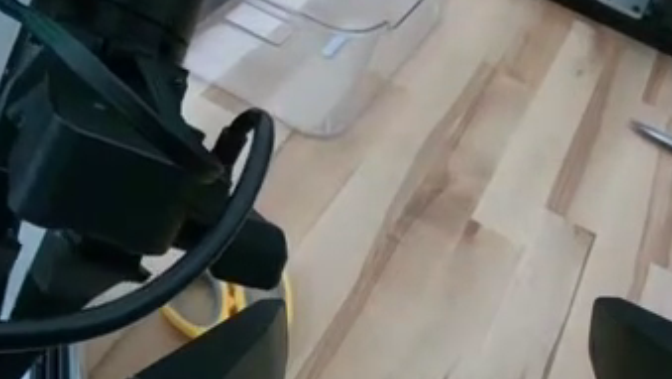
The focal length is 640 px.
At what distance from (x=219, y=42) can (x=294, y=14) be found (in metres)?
0.076

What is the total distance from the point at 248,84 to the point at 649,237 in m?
0.327

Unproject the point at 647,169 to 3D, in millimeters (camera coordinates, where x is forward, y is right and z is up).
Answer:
(517, 260, 17)

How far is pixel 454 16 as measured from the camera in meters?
0.611

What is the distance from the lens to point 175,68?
0.247m

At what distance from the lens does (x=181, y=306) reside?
1.236ft

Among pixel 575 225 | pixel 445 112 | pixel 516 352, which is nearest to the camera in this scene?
pixel 516 352

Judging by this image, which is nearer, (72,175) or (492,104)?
(72,175)

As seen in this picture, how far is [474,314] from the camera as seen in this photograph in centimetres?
40.4

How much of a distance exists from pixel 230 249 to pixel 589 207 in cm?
32.1

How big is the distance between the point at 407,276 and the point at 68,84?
266mm

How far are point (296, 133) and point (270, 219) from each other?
0.268 feet

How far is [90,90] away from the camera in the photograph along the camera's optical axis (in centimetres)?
19.7

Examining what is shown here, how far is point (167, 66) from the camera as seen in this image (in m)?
0.242

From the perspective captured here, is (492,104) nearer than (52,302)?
No

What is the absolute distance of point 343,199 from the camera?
1.472 ft

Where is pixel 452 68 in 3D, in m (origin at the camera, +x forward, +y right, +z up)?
(0.560, 0.103, 0.106)

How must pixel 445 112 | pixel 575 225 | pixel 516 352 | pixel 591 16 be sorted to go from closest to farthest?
pixel 516 352
pixel 575 225
pixel 445 112
pixel 591 16

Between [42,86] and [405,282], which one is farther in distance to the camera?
[405,282]

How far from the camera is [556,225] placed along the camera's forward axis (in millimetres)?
462

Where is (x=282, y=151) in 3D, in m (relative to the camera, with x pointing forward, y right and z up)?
(0.468, -0.037, 0.027)

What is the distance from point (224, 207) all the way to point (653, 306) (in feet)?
1.136

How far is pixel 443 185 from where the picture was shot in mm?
471
